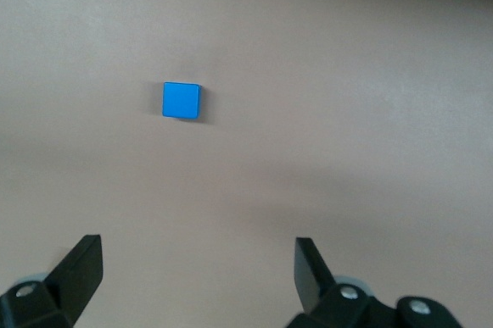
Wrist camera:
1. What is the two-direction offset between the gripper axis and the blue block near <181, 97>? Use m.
Left by 0.046 meters / up by 0.065 meters.
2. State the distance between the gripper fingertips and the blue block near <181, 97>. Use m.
0.320 meters.
